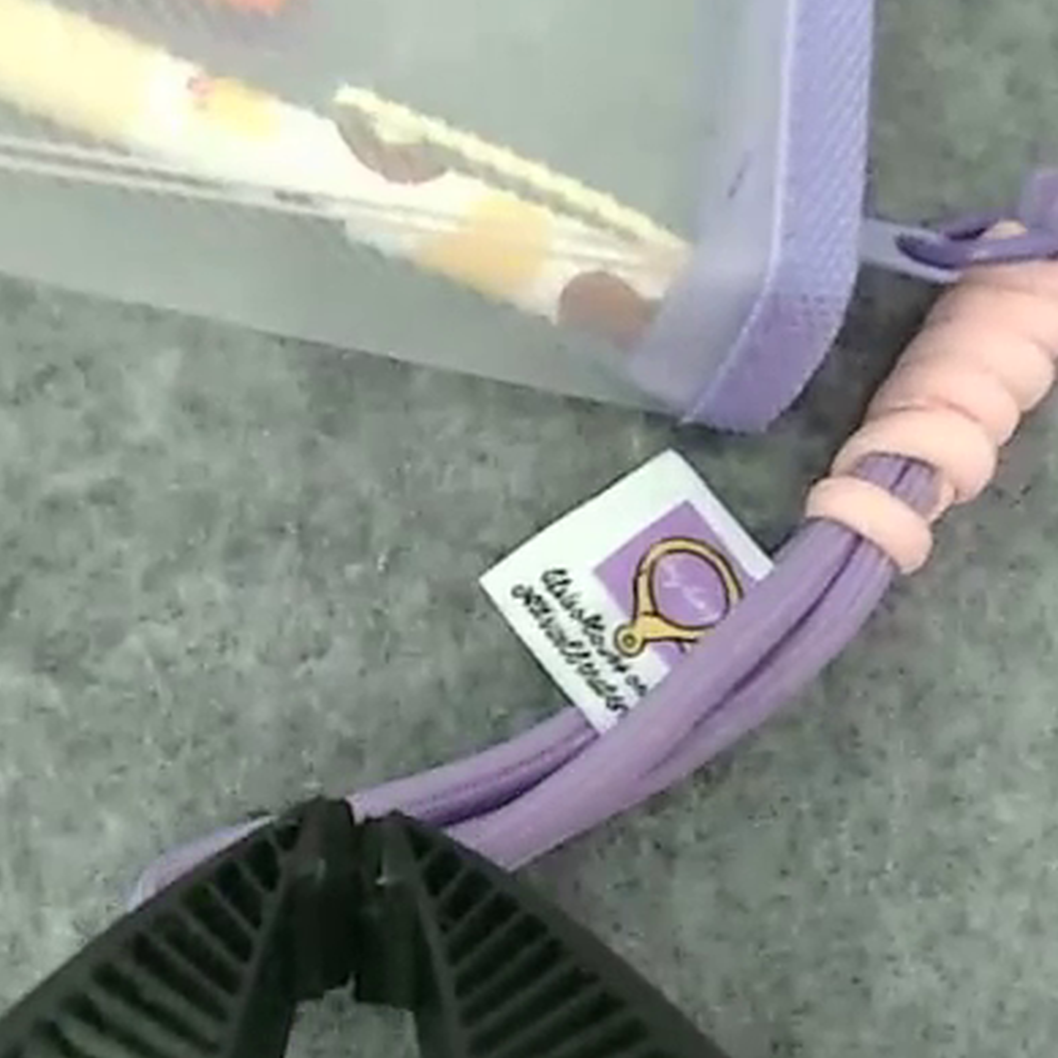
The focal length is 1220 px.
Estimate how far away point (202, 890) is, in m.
0.11
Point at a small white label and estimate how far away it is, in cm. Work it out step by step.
Pixel: (629, 586)
Edges: (535, 659), (719, 502)
Apparent size = √((719 - 535)² + (659 - 502)²) = 242 px
Actual size ≈ 2.9 cm
Distance from the camera = focal length × actual size / apparent size = 1220 × 2.9 / 242 = 14.6 cm
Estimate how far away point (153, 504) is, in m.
0.14
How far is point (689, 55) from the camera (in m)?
0.15
